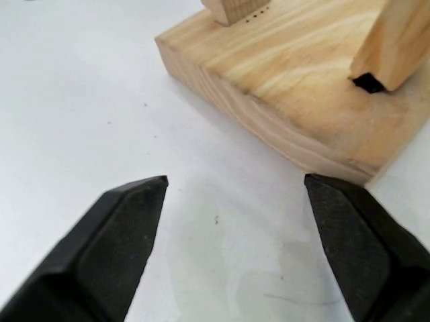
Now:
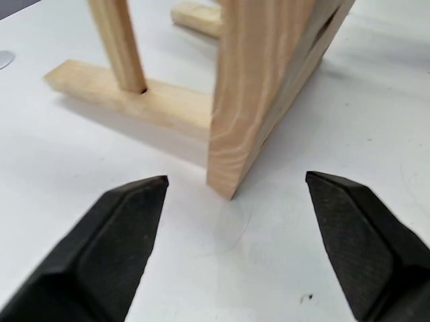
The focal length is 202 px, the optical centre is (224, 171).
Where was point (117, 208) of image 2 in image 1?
on the gripper
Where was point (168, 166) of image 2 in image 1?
[220, 142]
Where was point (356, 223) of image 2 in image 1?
on the gripper
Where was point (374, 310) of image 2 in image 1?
on the gripper
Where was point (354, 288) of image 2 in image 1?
on the gripper
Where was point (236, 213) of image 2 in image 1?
hidden
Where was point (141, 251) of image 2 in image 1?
on the gripper
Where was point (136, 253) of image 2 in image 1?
on the gripper
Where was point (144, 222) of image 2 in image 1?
on the gripper
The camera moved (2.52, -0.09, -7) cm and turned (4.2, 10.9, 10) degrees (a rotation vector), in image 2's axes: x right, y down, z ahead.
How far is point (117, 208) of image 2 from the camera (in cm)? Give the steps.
Same point in image 1: it moves with the camera, so can't triangulate
Estimated depth ≈ 6.2 cm
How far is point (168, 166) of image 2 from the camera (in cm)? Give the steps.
Same point in image 1: (220, 142)
Lens distortion: small
With the camera's turn undone = (220, 142) rotated by (-4.2, -10.9, -10) degrees = (177, 161)
Parallax in x = 177 - 168 = 9 px, too small to triangulate
Estimated depth ≈ 19.5 cm
